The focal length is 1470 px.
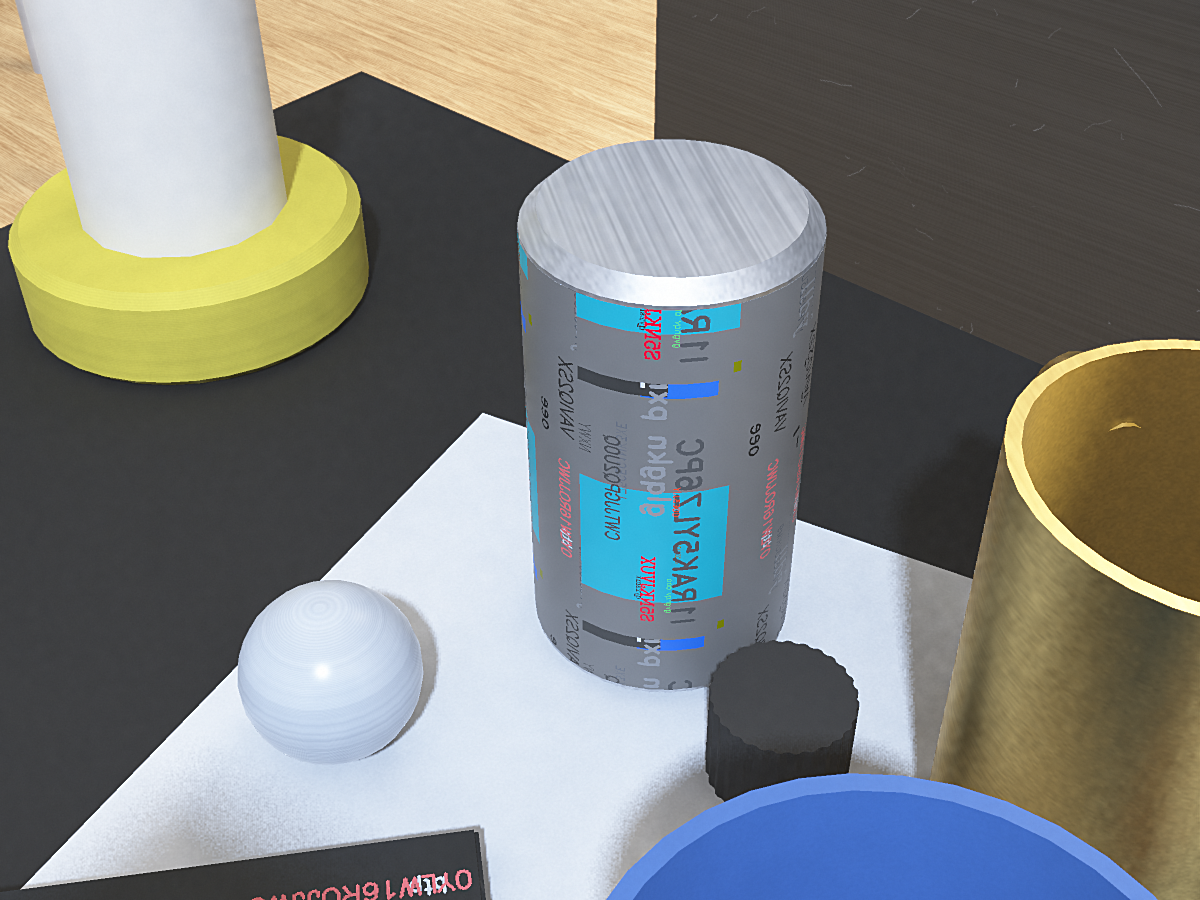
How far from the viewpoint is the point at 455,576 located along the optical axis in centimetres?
39.9

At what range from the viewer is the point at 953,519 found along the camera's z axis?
41.8cm

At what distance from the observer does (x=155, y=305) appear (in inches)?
17.60

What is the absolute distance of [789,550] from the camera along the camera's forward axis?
1.179 feet

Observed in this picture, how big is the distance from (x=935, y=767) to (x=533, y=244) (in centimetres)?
14.1

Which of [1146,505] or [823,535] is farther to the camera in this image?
[823,535]

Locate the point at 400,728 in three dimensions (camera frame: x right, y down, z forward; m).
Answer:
(-0.046, 0.064, 0.340)

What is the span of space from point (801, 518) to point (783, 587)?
5.7 cm

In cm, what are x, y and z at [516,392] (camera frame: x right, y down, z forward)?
(-2.6, -1.8, 46.5)

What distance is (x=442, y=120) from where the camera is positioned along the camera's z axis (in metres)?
0.61

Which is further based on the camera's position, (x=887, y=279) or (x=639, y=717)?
(x=887, y=279)

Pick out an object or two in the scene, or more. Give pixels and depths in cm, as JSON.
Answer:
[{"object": "cap", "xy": [778, 718], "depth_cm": 32.7}, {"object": "can", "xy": [666, 403], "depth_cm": 30.5}]

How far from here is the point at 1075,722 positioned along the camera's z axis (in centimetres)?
25.7

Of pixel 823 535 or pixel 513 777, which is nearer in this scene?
pixel 513 777

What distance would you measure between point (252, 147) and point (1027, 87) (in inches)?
15.02

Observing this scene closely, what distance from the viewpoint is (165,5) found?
41.5cm

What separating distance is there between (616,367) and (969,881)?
0.13 m

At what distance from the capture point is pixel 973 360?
1.565 ft
